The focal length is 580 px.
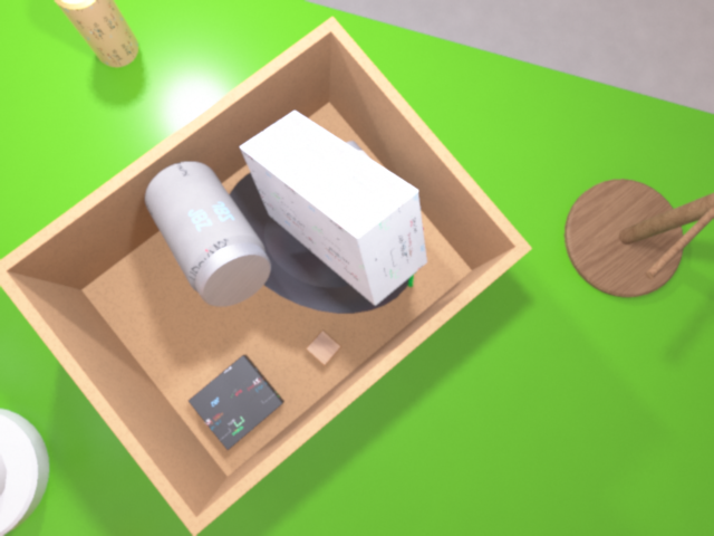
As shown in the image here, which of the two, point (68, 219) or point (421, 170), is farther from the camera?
point (421, 170)

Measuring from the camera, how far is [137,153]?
721 mm

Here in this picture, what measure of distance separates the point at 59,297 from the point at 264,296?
22.0 cm

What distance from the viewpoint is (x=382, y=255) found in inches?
18.49

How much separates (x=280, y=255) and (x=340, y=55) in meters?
0.22

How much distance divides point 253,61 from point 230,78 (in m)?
0.04

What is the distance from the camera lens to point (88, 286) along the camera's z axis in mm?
692

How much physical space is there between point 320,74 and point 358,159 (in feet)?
0.67

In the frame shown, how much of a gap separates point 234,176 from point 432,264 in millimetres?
266

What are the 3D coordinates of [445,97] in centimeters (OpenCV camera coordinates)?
(11.5, -22.0, 75.5)

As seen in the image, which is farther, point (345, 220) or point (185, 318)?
point (185, 318)

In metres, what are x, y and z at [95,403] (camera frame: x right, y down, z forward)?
(-0.230, 0.119, 0.515)

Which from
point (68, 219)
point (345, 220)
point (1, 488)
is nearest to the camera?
point (345, 220)

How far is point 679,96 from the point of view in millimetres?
1791

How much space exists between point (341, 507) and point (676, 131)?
2.095 ft

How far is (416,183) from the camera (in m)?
0.67

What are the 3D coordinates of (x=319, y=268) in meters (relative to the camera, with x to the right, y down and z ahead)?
(-0.041, 0.001, 0.634)

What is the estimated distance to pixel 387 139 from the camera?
0.65 meters

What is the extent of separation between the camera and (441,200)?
25.29 inches

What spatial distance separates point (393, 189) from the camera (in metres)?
0.46

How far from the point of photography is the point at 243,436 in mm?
649

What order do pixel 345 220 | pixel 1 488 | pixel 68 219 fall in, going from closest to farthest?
pixel 345 220 → pixel 68 219 → pixel 1 488
